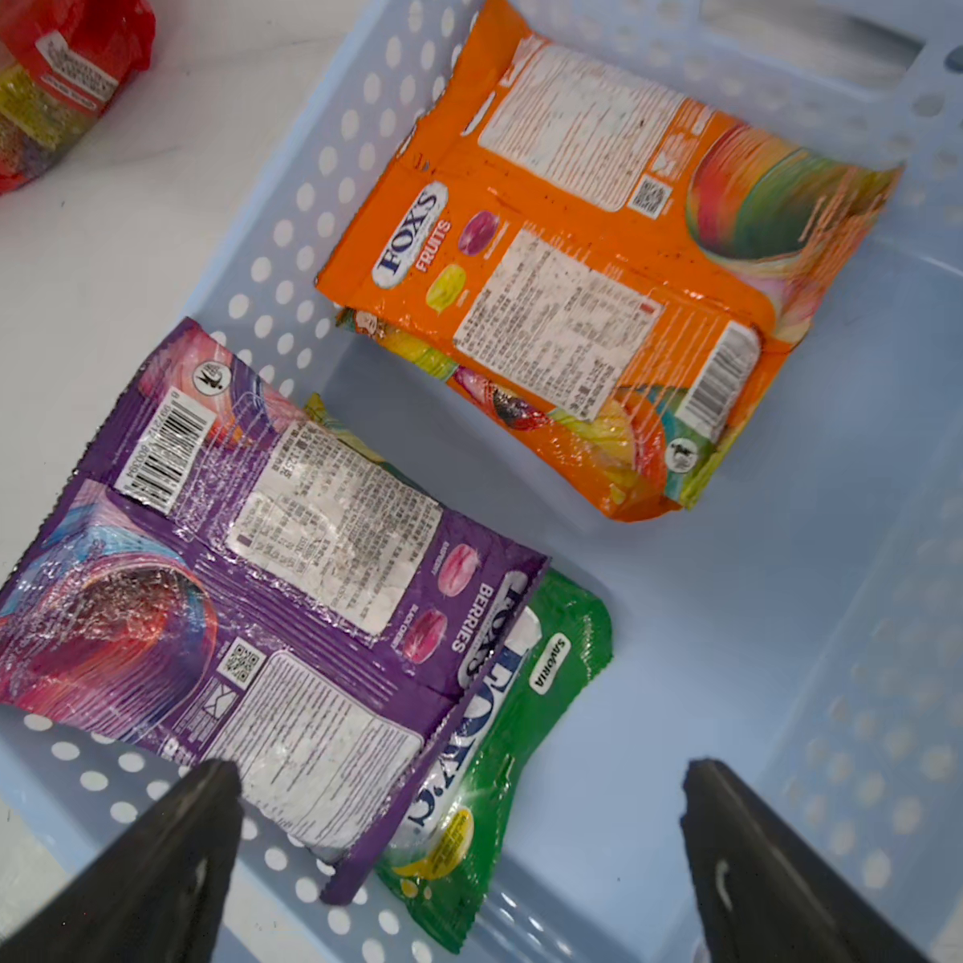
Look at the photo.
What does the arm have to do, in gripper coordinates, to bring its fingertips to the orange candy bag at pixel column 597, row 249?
In the end effector's own frame, reaching the orange candy bag at pixel column 597, row 249 takes a move of 4.7 cm right, 7.1 cm up and 14.6 cm forward.
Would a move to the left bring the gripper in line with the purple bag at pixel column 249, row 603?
yes
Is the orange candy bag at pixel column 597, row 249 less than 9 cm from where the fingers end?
no
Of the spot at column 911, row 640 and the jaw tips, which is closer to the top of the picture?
The spot at column 911, row 640 is closer to the top edge than the jaw tips.
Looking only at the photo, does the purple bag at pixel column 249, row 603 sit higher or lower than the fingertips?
In the photo, the purple bag at pixel column 249, row 603 appears higher than the fingertips.
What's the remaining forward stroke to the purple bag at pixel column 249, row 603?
The remaining forward travel before the fingers are even with the purple bag at pixel column 249, row 603 is 8.2 cm.
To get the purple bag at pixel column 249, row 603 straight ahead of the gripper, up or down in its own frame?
In the gripper's own frame, the vertical direction toward the purple bag at pixel column 249, row 603 is down.
